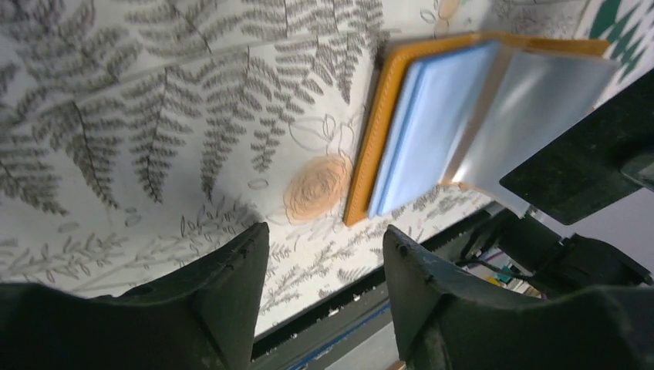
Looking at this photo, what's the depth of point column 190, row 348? 6.7 centimetres
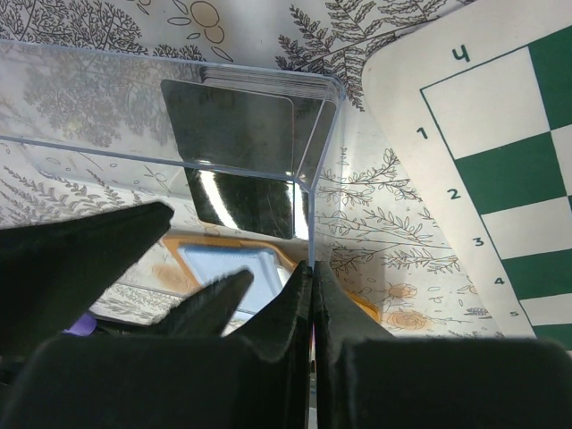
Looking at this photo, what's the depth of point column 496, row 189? 16.6 centimetres
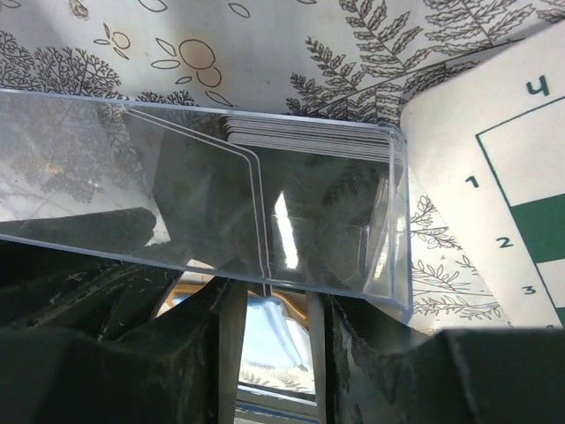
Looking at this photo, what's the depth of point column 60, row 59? 12.7 centimetres
